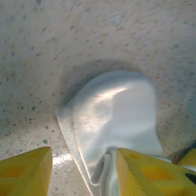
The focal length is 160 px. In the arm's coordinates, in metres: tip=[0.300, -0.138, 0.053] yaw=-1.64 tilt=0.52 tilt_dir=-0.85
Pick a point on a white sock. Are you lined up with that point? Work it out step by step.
White sock: at (114, 118)
Going straight down, the gripper lands at: (66, 134)
Gap right in the image ~ 0.041 m
Gap up in the image ~ 0.012 m
Image right, in the arm's axes = (cos(yaw), sin(yaw)) = (cos(-1.64), sin(-1.64)) = (-0.069, -0.998)
Image up, in the arm's axes = (-sin(yaw), cos(yaw)) = (0.998, -0.069)
Move = gap right * image right + gap up * image up = 0.041 * (-0.069, -0.998) + 0.012 * (0.998, -0.069) = (0.009, -0.042) m
Goal = tip + move = (0.300, -0.138) + (0.009, -0.042) = (0.309, -0.180) m
Distance to move = sqrt(0.009**2 + (-0.042)**2) = 0.043 m
Lined up (within 0.02 m)? 0.043 >= 0.02, so no
